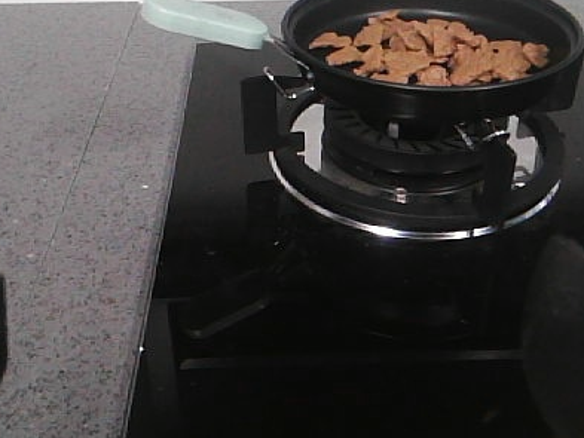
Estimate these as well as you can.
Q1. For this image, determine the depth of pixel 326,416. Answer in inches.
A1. I'd say 12.0 in.

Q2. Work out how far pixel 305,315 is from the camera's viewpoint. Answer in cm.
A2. The depth is 34.8 cm.

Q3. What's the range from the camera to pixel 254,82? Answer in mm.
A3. 399 mm or so.

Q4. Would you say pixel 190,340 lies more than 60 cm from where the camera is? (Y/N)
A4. N

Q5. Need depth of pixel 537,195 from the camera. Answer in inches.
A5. Looks like 15.9 in.

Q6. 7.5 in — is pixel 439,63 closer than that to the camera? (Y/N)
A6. N

